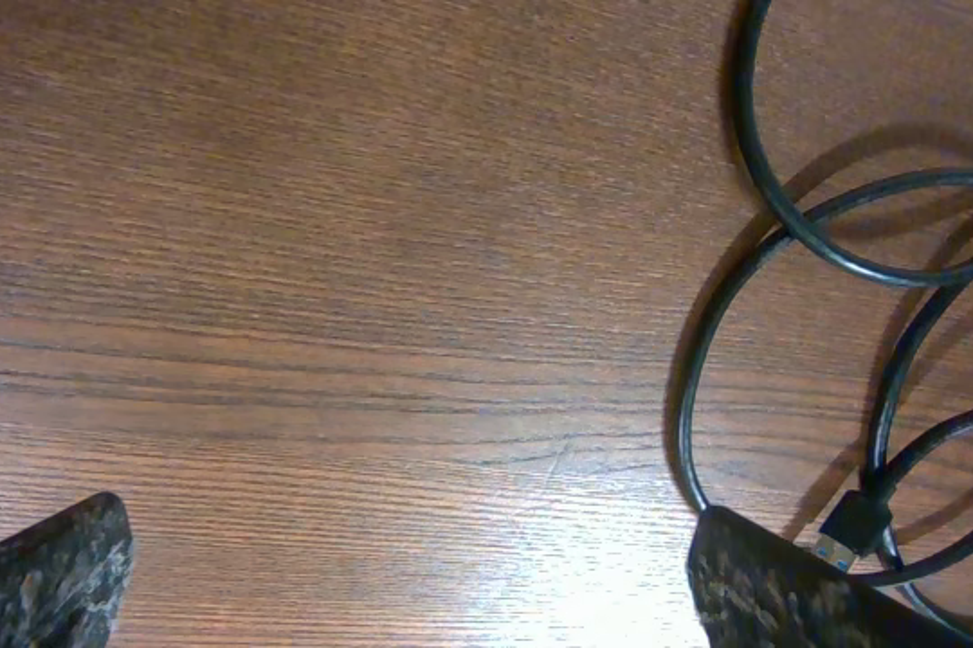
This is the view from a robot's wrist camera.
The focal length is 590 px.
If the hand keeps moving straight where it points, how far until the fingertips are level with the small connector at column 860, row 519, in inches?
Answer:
3.4
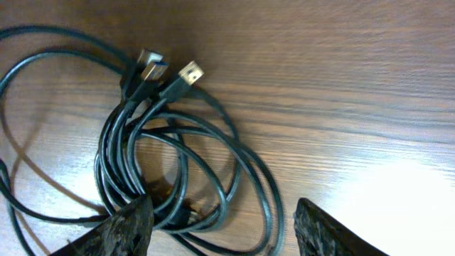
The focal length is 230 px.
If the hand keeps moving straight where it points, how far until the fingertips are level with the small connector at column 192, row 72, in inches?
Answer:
3.3
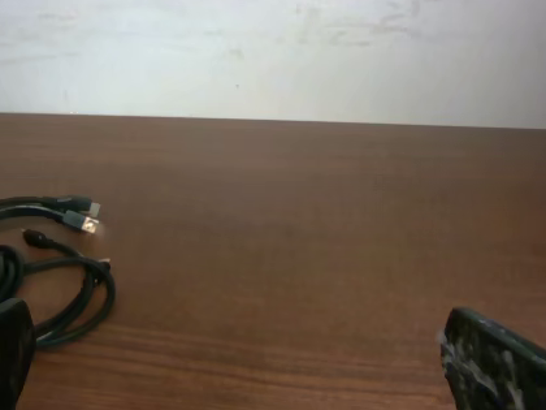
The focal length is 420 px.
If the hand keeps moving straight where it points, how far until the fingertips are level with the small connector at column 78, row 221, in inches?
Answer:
10.4
